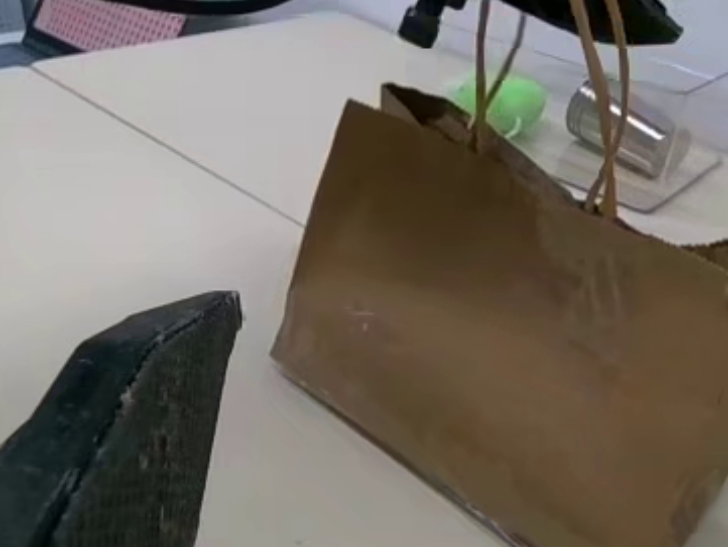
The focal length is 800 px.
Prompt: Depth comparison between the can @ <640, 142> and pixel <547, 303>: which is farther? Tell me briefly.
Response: Probably the can @ <640, 142>.

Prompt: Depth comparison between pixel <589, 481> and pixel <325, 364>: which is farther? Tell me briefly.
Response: Probably pixel <325, 364>.

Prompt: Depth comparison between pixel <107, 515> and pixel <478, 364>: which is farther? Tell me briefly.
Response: Probably pixel <478, 364>.

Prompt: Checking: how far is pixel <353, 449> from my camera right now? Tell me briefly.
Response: Roughly 35.9 centimeters.

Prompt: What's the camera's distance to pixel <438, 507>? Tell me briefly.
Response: About 33.4 centimeters from the camera.

